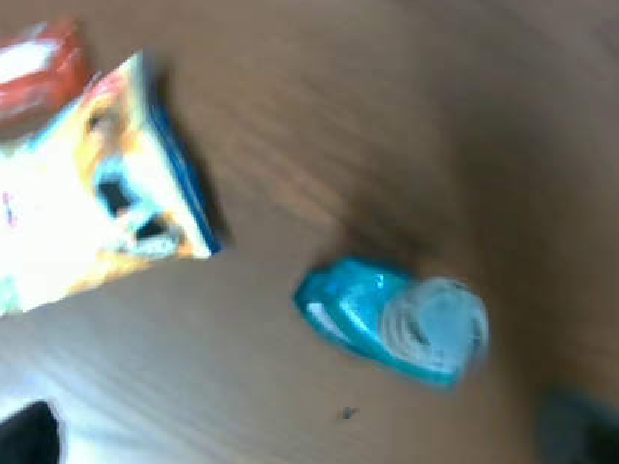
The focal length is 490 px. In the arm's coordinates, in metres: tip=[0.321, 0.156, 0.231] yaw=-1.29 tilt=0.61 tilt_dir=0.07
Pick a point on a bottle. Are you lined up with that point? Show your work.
Bottle: pixel (405, 321)
Where the gripper would land if it went straight down: (232, 363)
Gap right in the image ≈ 0.054 m
Gap up in the image ≈ 0.024 m
Image right, in the arm's axes = (cos(yaw), sin(yaw)) = (cos(-1.29), sin(-1.29)) = (0.277, -0.961)
Image up, in the arm's axes = (-sin(yaw), cos(yaw)) = (0.961, 0.277)
Move = gap right * image right + gap up * image up = 0.054 * (0.277, -0.961) + 0.024 * (0.961, 0.277) = (0.038, -0.045) m
Goal = tip + move = (0.321, 0.156) + (0.038, -0.045) = (0.359, 0.111) m
Distance to move = sqrt(0.038^2 + (-0.045)^2) = 0.059 m
Lined up (within 0.02 m)? 0.059 >= 0.02, so no
